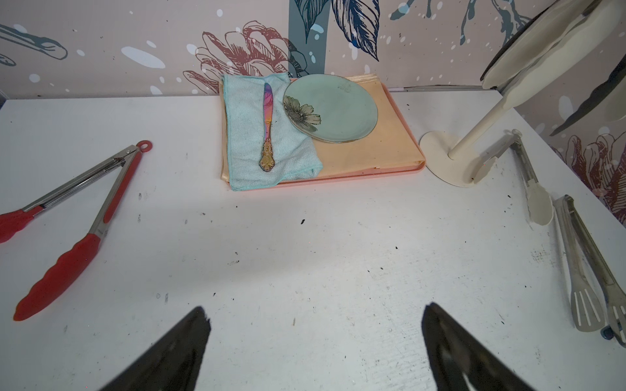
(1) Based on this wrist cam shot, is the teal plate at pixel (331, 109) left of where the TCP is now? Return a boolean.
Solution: false
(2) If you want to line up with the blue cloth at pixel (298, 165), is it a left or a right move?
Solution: I'm going with left.
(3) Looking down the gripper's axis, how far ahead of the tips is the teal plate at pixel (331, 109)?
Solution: About 43.1 cm, forward only.
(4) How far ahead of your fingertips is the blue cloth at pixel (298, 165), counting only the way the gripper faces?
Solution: 26.8 cm more.
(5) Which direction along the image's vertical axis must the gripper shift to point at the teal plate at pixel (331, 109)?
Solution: The gripper should go up.
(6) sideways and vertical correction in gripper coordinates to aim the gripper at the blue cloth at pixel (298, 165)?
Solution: It's 2.0 cm left and 3.6 cm down.
